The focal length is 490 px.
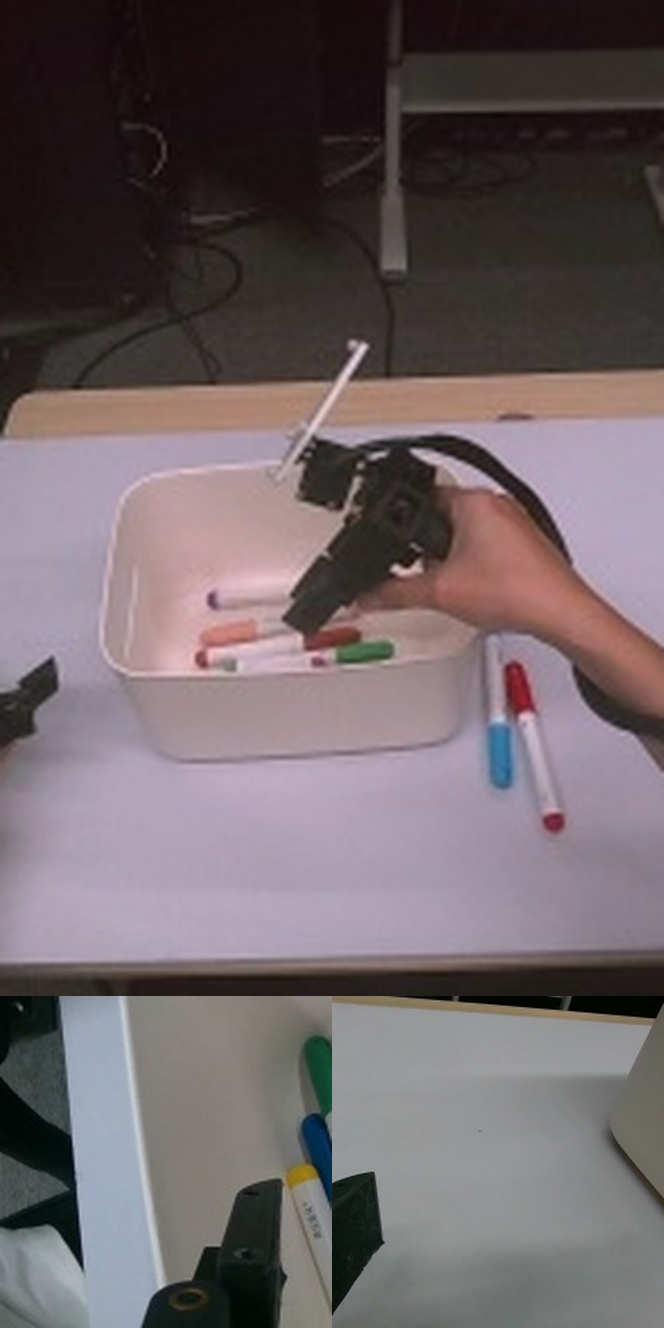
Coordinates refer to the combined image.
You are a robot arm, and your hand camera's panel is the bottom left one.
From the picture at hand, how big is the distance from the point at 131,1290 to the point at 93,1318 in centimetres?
2.9

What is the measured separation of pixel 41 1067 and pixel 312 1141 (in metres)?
1.175

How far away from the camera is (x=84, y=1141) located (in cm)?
32.6

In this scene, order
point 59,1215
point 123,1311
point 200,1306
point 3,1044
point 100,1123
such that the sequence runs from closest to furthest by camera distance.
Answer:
point 200,1306 → point 123,1311 → point 100,1123 → point 3,1044 → point 59,1215

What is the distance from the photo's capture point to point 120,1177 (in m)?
0.307

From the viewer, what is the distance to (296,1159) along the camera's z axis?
0.231 metres

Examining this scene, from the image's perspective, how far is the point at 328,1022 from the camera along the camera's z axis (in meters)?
0.239

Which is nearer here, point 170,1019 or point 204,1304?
point 204,1304

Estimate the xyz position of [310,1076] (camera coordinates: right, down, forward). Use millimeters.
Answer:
(72, -43, 239)

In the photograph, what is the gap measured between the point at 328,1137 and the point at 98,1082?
161 millimetres

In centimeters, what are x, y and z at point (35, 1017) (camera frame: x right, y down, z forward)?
(-31.5, -36.3, 136.7)

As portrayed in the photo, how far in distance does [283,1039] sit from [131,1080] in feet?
0.404

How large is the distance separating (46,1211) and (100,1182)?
0.217 metres

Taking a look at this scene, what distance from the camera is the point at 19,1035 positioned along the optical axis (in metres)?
1.381

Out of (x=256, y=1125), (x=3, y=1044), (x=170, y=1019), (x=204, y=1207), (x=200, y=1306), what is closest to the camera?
(x=200, y=1306)

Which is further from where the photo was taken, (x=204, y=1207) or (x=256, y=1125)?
(x=256, y=1125)

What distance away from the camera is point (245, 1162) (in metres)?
0.178

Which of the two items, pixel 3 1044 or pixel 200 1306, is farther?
pixel 3 1044

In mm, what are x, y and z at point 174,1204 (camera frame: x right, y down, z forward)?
(3, 11, 127)

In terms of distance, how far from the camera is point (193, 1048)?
16.2 cm

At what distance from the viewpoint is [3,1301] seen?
0.407 metres

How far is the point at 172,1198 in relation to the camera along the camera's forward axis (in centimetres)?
12.7

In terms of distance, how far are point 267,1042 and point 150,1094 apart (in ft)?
0.345
